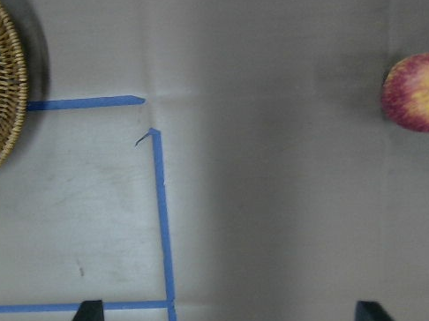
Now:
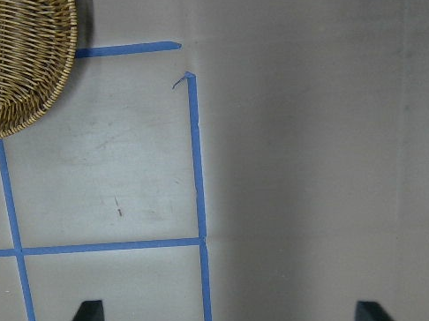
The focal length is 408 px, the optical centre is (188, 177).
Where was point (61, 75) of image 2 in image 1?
[12, 133]
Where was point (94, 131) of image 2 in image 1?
[52, 188]
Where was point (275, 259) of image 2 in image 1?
out of view
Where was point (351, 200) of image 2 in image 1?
[329, 266]
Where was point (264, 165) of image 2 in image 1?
[235, 227]
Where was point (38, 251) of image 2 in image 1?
out of view
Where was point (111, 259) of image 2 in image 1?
hidden
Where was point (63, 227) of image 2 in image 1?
[20, 285]
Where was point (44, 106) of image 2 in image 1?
out of view
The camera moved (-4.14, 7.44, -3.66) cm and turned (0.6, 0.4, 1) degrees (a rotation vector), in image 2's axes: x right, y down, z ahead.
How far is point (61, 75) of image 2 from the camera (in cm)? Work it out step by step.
In image 1: (12, 133)
Lens distortion: small
Without the rotation = (12, 133) rotated by (-0.6, -0.4, -1) degrees = (8, 140)
Disparity in y = 140 - 75 = 65 px
Pixels from centre = 140 - 177 = -37 px
Depth = (focal length × move down - pixels from centre × move ahead) / disparity = (408 × 7.44 - (-37) × (-3.66)) / 65 = (3035.52 - 135.42) / 65 = 2900.1 / 65 = 44.6 cm
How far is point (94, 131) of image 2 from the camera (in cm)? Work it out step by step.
In image 1: (52, 188)
Lens distortion: small
Without the rotation = (52, 188) rotated by (-0.6, -0.4, -1) degrees = (49, 195)
Disparity in y = 195 - 131 = 64 px
Pixels from centre = 195 - 177 = 18 px
Depth = (focal length × move down - pixels from centre × move ahead) / disparity = (408 × 7.44 - 18 × (-3.66)) / 64 = (3035.52 - (-65.88)) / 64 = 3101.4 / 64 = 48.5 cm
